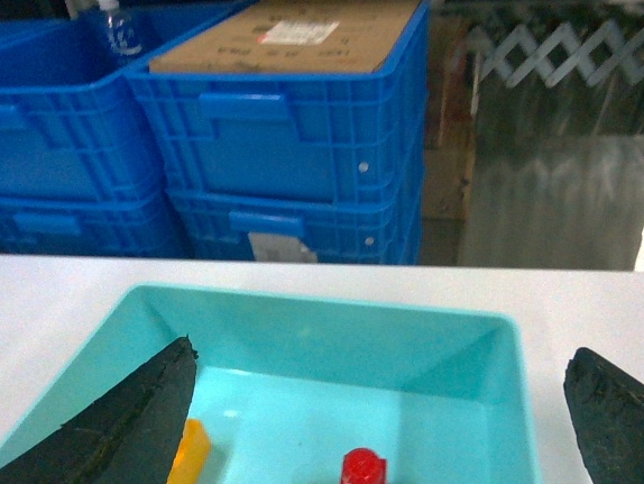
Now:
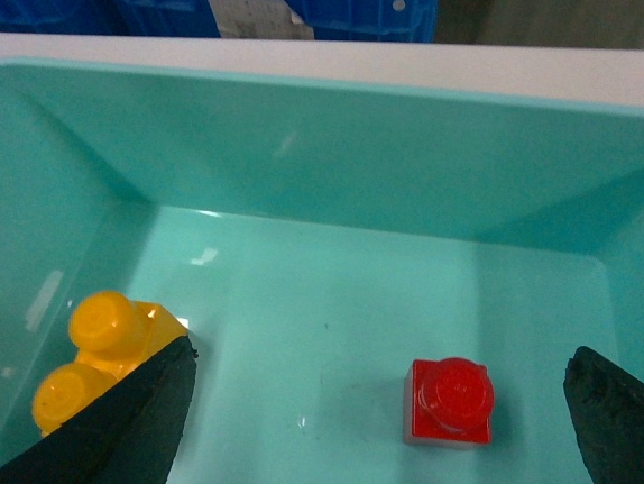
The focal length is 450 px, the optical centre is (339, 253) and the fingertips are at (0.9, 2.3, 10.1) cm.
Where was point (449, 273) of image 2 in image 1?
[383, 411]
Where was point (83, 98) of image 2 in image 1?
[176, 304]
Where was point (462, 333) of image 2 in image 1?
[386, 449]
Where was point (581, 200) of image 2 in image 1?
[451, 362]
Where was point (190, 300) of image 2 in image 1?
[217, 425]
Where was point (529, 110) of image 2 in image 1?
[401, 312]
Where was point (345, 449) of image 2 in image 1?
out of view
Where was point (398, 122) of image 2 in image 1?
[340, 319]
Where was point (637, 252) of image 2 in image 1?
[495, 396]
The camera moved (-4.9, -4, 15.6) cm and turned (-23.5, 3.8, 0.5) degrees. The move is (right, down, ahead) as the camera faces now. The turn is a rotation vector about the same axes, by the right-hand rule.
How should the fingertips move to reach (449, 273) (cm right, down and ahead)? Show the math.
Match in image 1: (383, 411)
Lens distortion: small
With the camera's turn undone = (383, 411) rotated by (23.5, -3.8, -0.5) degrees = (352, 220)
Parallax in x = 352 - 449 = -97 px
Pixels from centre = 352 - 339 = 13 px
Depth = (focal length * move right - pixels from centre * move ahead) / parallax = (450 * (-4.9) - 13 * 15.6) / (-97) = (-2205 - 202.8) / (-97) = -2407.8 / (-97) = 24.8 cm
Right of the camera = (x - centre x) * depth / focal length = (449 - 339) * 24.8 / 450 = 6.1 cm
Down from the camera = (y - centre y) * depth / focal length = (273 - 253) * 24.8 / 450 = 1.1 cm
Offset = (right, down, depth) - fingertips = (6.1, 1.1, 24.8) - (0.9, 2.3, 10.1) = (5.2, -1.2, 14.7) cm
Between the fingers? no
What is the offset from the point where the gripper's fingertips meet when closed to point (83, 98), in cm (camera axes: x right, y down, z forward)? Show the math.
Match in image 1: (176, 304)
Lens distortion: small
With the camera's turn undone = (176, 304) rotated by (23.5, -3.8, -0.5) degrees = (133, 116)
Parallax in x = 133 - 83 = 50 px
Pixels from centre = 133 - 339 = -206 px
Depth = (focal length * move right - pixels from centre * move ahead) / parallax = (450 * (-4.9) - (-206) * 15.6) / 50 = (-2205 - (-3213.6)) / 50 = 1008.6 / 50 = 20.2 cm
Right of the camera: about -11.6 cm
Down from the camera: about -7.1 cm
Offset = (right, down, depth) - fingertips = (-11.6, -7.1, 20.2) - (0.9, 2.3, 10.1) = (-12.5, -9.4, 10.1) cm
Between the fingers? no
